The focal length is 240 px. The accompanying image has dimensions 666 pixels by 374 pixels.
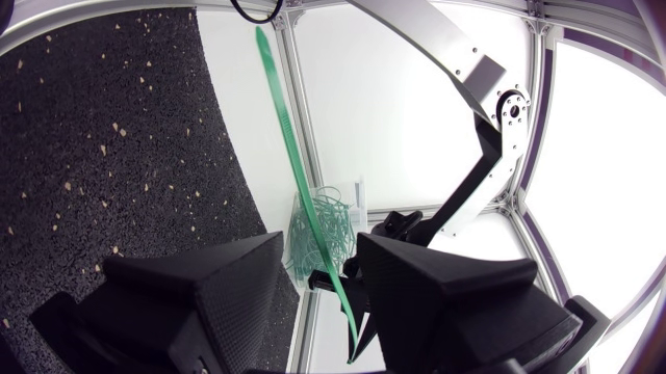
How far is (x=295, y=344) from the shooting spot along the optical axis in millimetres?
472

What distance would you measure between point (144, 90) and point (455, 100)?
0.710m

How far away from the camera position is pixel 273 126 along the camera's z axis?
473mm

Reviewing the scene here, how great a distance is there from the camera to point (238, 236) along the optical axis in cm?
29.1

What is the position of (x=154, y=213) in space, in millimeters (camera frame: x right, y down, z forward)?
(-138, 31, 156)

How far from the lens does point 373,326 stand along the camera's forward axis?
0.207m

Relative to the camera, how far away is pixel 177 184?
188 mm

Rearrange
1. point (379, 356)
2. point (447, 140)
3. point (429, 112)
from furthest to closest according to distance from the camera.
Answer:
point (447, 140) > point (429, 112) > point (379, 356)

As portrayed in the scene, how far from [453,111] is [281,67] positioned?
50.2 cm

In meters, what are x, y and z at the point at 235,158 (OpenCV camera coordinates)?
(-0.116, -0.023, 0.299)

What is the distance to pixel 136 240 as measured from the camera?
0.133 m

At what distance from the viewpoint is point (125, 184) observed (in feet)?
0.421

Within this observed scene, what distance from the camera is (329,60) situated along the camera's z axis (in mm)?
574

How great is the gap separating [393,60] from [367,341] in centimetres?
61.1

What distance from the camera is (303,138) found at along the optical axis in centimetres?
67.7

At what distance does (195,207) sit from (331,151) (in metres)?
0.554

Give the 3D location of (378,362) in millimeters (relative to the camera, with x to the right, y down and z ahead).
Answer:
(137, 467, 443)

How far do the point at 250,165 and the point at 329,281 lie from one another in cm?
21.2

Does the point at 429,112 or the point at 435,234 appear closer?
the point at 435,234

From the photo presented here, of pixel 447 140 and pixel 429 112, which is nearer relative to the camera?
pixel 429 112

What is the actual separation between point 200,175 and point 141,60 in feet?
0.432

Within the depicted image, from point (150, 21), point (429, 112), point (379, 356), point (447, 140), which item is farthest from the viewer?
point (447, 140)

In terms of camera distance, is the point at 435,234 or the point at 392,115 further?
the point at 392,115
